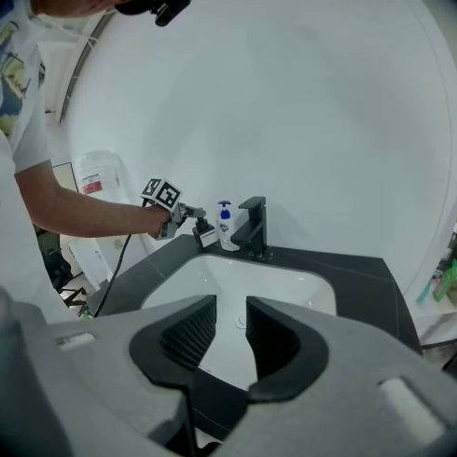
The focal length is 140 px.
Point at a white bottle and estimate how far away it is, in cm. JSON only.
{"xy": [225, 222], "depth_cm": 43.7}
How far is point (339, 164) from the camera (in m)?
0.295
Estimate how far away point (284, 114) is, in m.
0.303
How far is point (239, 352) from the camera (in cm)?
30.4
